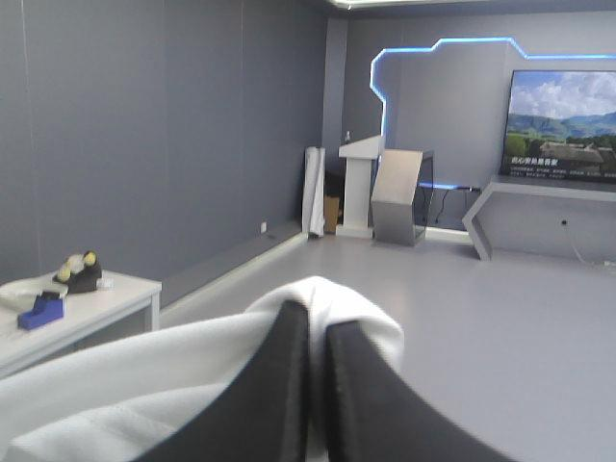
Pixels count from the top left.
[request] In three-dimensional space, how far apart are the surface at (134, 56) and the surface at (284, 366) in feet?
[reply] 10.7
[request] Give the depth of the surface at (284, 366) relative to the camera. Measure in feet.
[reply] 0.3
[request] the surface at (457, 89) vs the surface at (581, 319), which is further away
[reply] surface at (457, 89)
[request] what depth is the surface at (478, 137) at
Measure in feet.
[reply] 17.9
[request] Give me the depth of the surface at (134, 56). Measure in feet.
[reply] 9.9
